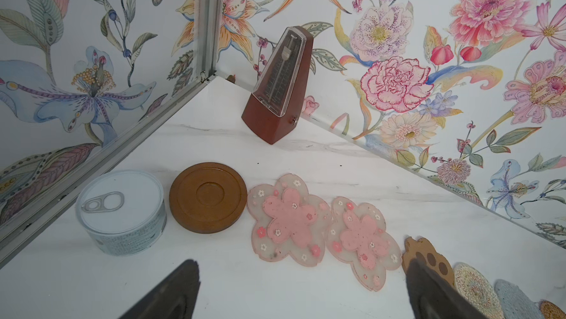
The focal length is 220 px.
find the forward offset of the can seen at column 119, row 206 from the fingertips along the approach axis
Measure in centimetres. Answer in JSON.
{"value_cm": 12.1}
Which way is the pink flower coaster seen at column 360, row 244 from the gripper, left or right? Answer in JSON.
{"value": "right"}
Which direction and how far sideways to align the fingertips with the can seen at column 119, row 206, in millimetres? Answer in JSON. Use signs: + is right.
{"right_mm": -194}
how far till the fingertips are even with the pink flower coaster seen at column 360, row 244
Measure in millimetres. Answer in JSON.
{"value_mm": 210}
